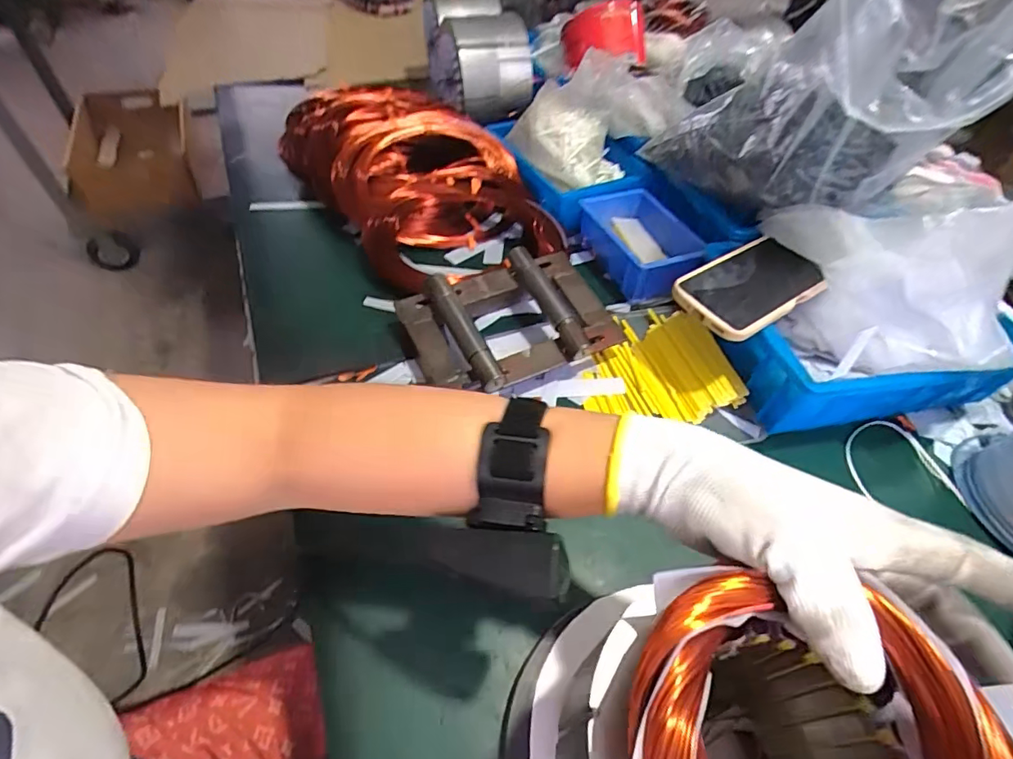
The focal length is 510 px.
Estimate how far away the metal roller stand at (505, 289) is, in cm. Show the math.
Edge pixels: (416, 363), (592, 290)
Real span ≈ 19.1 cm
Span in pixels = sqrt((592 - 416)^2 + (363 - 290)^2) = 191 px
Depth = focal length * real span / span in pixels = 510 * 19.1 / 191 = 51.0 cm
